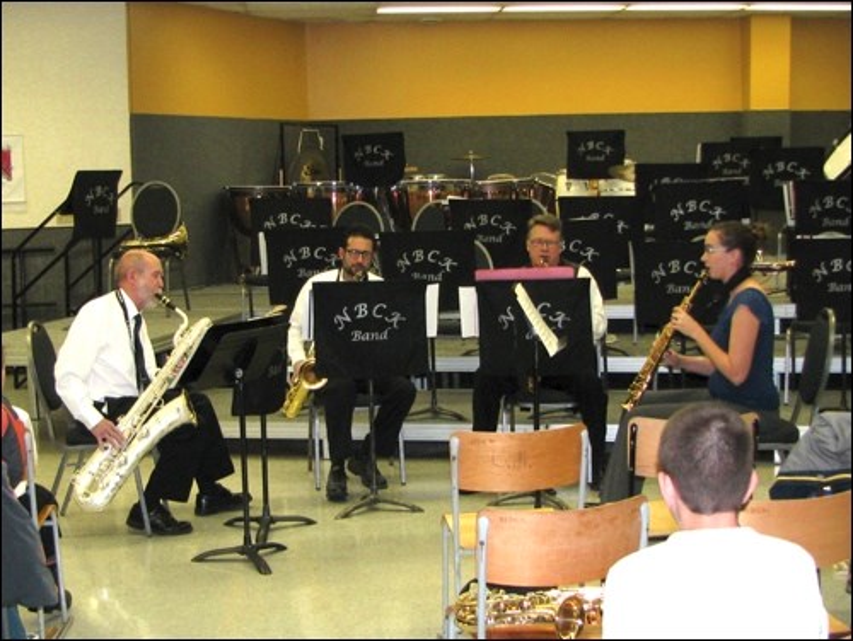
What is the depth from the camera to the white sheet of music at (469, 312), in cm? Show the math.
Opposite edges: (467, 286), (470, 338)
Actual size across the view: about 25.6 cm
Apparent size = sqrt((470 - 467)^2 + (338 - 286)^2) = 52 px
Focal length: about 1370 px
Depth = focal length * actual size / apparent size = 1370 * 25.6 / 52 = 674.5 cm
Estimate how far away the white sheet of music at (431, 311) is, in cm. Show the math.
Opposite edges: (432, 284), (432, 338)
Actual size across the view: about 28.2 cm
Apparent size = 338 - 284 = 54 px
Depth = focal length * actual size / apparent size = 1370 * 28.2 / 54 = 715.4 cm
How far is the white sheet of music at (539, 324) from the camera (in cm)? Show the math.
Opposite edges: (514, 286), (561, 351)
Actual size across the view: about 37.2 cm
Apparent size = sqrt((561 - 514)^2 + (351 - 286)^2) = 80 px
Depth = focal length * actual size / apparent size = 1370 * 37.2 / 80 = 637.1 cm
